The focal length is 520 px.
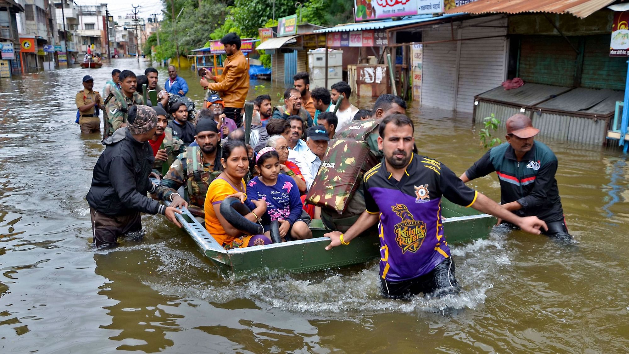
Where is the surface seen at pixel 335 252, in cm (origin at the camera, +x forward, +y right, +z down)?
(475, 19, 69)

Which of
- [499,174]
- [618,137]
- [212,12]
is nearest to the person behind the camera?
[499,174]

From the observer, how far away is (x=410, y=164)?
3.85m

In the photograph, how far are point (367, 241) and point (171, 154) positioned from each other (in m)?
3.54

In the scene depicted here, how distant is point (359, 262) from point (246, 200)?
4.04 feet

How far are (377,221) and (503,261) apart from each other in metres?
1.95

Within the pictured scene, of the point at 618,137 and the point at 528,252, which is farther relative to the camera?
the point at 618,137

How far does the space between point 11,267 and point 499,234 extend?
536 cm

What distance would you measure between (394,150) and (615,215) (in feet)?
15.4

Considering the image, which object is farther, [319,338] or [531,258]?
[531,258]

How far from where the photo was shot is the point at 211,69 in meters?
31.8

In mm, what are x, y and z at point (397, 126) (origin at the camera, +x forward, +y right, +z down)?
(3709, 596, -360)

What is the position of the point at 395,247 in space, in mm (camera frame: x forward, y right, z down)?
(3922, 616, 536)

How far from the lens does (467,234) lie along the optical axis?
5.30 m

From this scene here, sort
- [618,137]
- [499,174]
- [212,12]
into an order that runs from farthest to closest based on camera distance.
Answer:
[212,12], [618,137], [499,174]

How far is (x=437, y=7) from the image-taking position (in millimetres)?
15555

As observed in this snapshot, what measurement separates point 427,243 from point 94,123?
40.9ft

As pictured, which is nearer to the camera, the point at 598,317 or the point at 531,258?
the point at 598,317

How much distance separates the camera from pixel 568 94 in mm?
12094

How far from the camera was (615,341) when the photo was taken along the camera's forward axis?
389 centimetres

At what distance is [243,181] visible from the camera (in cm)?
525

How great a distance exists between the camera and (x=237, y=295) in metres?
4.70

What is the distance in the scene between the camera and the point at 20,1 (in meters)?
50.3
